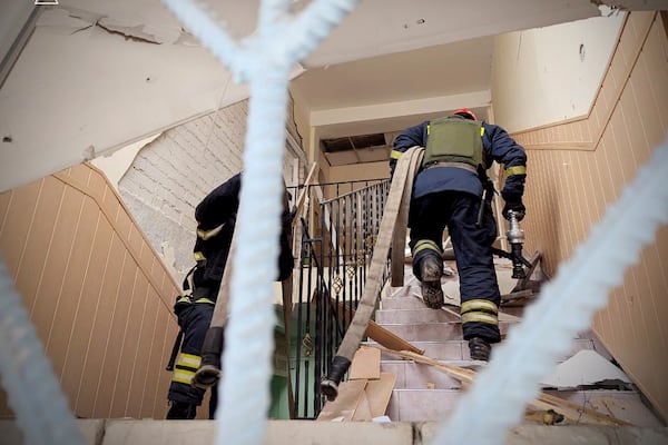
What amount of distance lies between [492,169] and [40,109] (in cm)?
662

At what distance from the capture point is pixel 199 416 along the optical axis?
13.1ft

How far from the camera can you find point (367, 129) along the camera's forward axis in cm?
855

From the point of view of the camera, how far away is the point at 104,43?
1.40 meters

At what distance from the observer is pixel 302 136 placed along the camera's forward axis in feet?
26.1

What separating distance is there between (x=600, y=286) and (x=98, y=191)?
3160mm

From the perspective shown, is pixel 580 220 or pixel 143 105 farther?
pixel 580 220

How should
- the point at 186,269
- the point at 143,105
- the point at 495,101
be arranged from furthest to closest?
the point at 495,101, the point at 186,269, the point at 143,105

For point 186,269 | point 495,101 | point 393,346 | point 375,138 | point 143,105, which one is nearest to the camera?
point 143,105

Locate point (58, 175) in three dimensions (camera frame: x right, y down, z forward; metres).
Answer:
(-1.61, -0.28, 2.64)

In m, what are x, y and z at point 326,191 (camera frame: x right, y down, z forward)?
(-0.16, -0.67, 9.98)

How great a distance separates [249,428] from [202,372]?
0.97m

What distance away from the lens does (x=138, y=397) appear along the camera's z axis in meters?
3.18

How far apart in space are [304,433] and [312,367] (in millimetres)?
5294

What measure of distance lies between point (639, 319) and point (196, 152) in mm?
4032

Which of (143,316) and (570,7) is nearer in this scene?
(570,7)

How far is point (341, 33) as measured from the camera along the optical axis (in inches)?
59.9

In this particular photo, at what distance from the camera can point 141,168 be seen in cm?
370

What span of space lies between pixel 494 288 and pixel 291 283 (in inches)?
42.2

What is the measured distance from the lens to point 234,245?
1344 mm

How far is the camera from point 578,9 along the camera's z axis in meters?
1.37

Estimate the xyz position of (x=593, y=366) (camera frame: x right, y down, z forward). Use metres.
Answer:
(1.15, 0.64, 2.01)

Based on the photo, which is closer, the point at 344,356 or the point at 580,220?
the point at 344,356
